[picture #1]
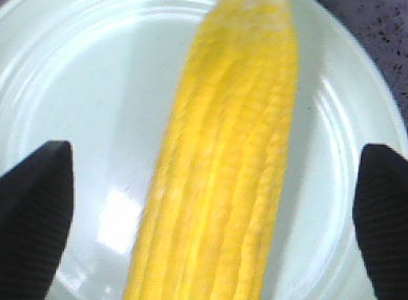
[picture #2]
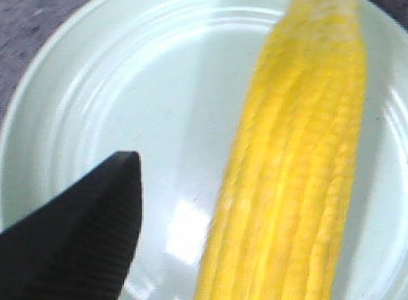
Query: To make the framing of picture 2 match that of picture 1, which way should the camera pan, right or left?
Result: right
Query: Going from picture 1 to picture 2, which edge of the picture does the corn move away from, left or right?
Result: left
